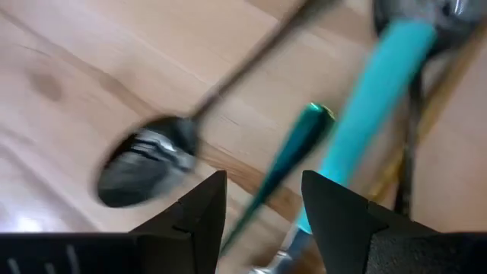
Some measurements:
Query: From the camera's view, which side of the teal-handled utensil at (x=380, y=91) faces away from the black spoon at (x=141, y=160), left or right, so a sideways reach there won't hit the black spoon at (x=141, y=160)?
(A) right
(B) left
Result: A
Query: To find the teal-handled utensil at (x=380, y=91) in a copy of this photo flipped top-to-bottom, should you look on the left or right?
(A) left
(B) right
Result: B
Query: Would a gripper starting at the left edge of the image have more or less risk of hitting the black spoon at (x=141, y=160) than one at the right edge?
(A) less
(B) more
Result: B
